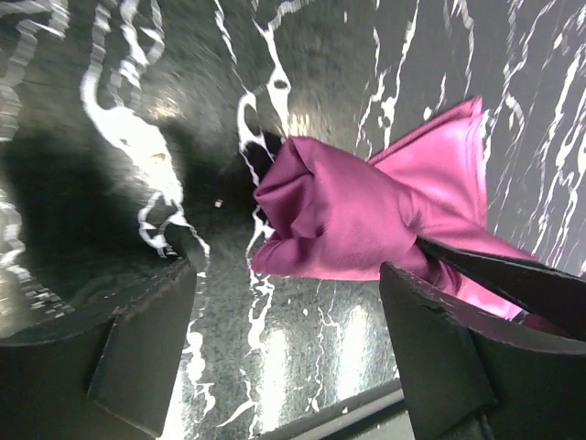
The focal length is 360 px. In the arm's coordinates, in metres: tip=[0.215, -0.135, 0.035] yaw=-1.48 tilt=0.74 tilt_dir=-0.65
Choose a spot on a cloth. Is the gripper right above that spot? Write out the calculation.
Cloth: at (344, 214)
Where the gripper would land: (289, 269)
Offset right in the picture ≈ 0.016 m
Offset up in the picture ≈ 0.026 m
Picture right, in the arm's axes = (cos(yaw), sin(yaw)) = (cos(-1.48), sin(-1.48)) = (0.091, -0.996)
Picture up, in the arm's axes = (-sin(yaw), cos(yaw)) = (0.996, 0.091)
Move = offset right × picture right + offset up × picture up = 0.016 × (0.091, -0.996) + 0.026 × (0.996, 0.091) = (0.027, -0.014) m
New position = tip + move = (0.215, -0.135) + (0.027, -0.014) = (0.242, -0.149) m
Length of the move = √(0.027² + (-0.014)²) = 0.030 m
Lined up (within 0.02 m)? 0.030 ≥ 0.02, so no
